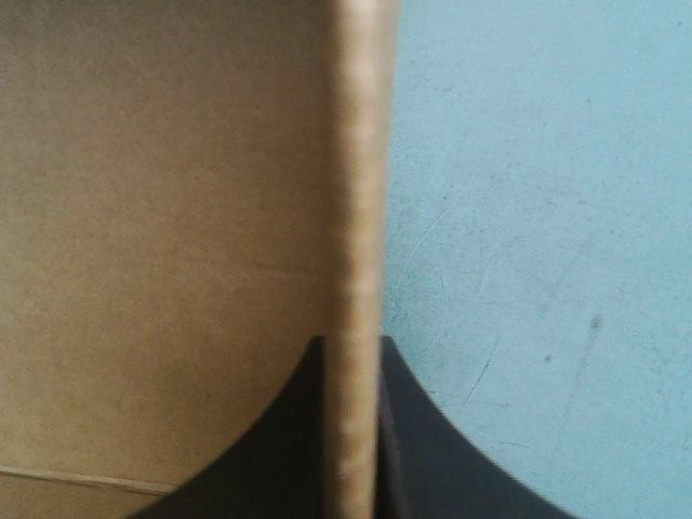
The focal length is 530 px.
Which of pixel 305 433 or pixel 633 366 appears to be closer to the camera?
pixel 305 433

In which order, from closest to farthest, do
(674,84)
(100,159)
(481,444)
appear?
(100,159) → (481,444) → (674,84)

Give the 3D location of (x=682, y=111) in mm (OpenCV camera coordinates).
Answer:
(223, -81, 356)

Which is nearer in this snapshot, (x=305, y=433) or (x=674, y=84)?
(x=305, y=433)

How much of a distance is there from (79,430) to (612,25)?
1.270 feet

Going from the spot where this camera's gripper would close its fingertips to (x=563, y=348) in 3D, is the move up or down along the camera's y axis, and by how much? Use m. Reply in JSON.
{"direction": "down", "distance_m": 0.038}

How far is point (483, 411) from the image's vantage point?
32.2 cm

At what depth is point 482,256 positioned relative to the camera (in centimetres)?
33.9

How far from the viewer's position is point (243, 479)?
6.7cm

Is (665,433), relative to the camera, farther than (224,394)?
Yes

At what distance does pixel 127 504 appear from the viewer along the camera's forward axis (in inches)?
6.81

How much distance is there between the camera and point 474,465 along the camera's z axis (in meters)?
0.073

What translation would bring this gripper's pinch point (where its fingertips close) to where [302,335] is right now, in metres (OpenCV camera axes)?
(-0.014, -0.002, 0.036)

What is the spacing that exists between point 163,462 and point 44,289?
6.5cm

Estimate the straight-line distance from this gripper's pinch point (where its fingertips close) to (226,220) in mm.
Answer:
59

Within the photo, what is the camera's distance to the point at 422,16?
367 millimetres

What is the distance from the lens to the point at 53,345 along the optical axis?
0.163m

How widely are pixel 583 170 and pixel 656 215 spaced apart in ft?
0.175

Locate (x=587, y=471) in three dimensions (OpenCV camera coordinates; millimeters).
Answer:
(142, 139, 315)

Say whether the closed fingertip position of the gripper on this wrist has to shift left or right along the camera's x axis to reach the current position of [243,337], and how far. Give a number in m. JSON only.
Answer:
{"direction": "left", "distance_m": 0.031}

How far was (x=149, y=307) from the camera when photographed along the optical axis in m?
0.159

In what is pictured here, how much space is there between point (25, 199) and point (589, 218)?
0.312m

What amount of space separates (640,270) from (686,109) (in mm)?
114

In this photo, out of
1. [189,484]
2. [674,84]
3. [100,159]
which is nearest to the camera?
[189,484]

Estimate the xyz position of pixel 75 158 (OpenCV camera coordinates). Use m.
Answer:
(-0.076, -0.021, 0.151)

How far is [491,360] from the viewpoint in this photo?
0.328 m
